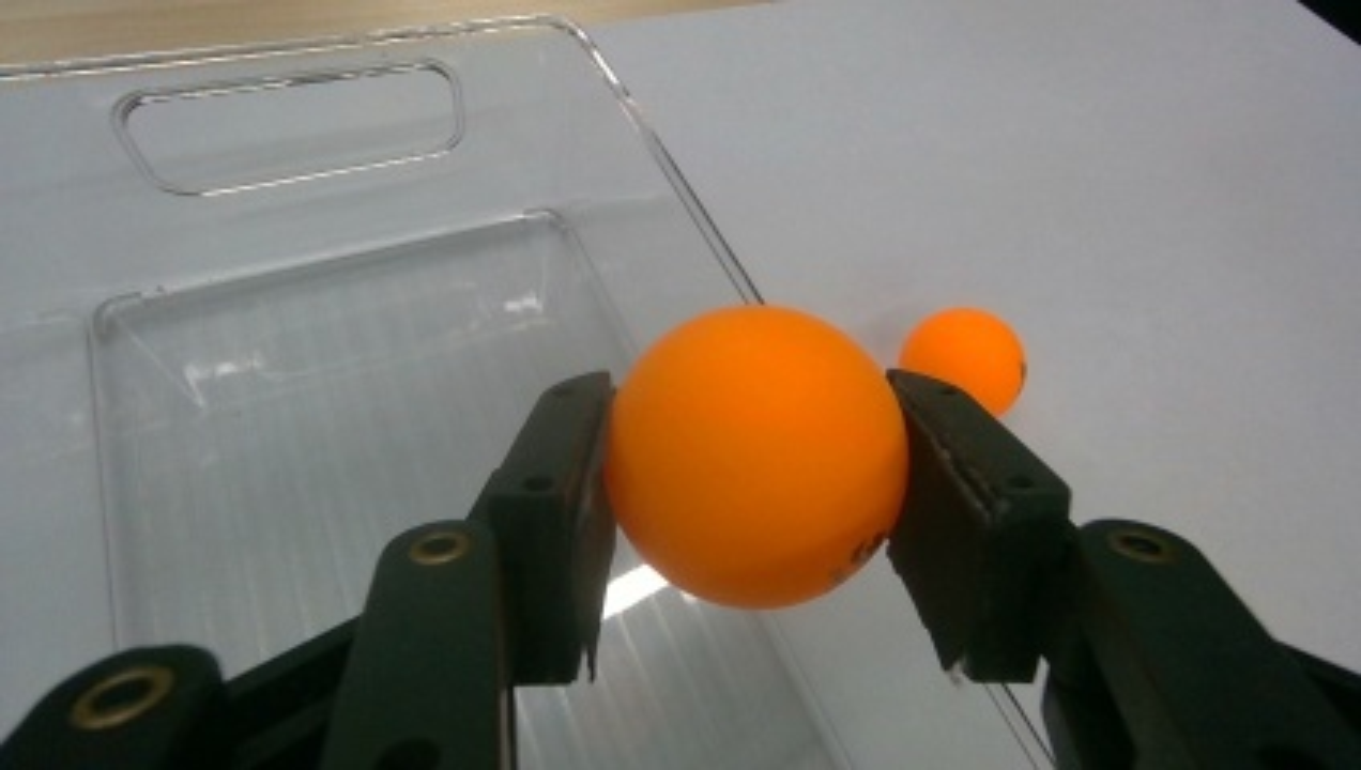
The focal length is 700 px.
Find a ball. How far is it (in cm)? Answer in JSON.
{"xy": [755, 453], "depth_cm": 6.9}
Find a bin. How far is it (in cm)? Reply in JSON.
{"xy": [322, 274], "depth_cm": 23.3}
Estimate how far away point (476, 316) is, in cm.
23.5
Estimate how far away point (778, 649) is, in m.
0.193
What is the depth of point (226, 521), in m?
0.188
